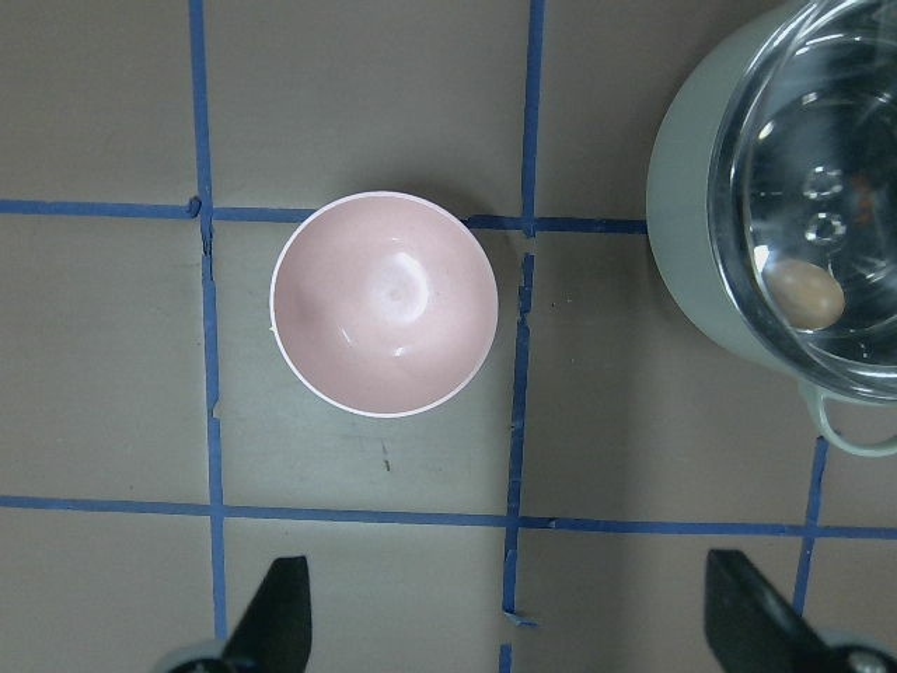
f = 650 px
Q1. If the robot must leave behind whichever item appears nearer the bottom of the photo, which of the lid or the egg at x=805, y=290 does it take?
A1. the lid

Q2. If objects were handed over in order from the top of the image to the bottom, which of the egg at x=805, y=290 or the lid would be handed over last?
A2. the egg

